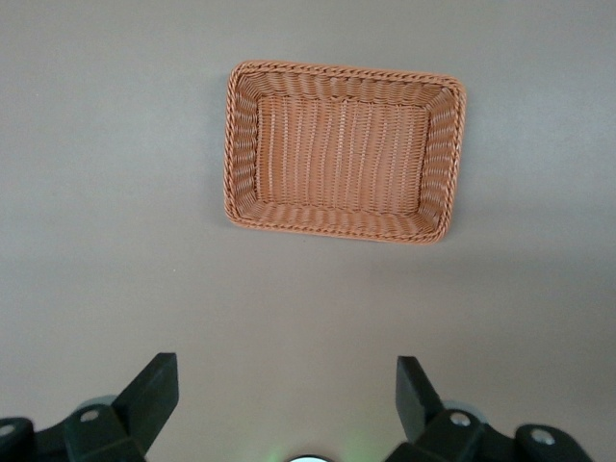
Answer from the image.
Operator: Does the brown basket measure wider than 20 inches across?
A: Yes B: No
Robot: B
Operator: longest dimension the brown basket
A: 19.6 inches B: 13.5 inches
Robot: B
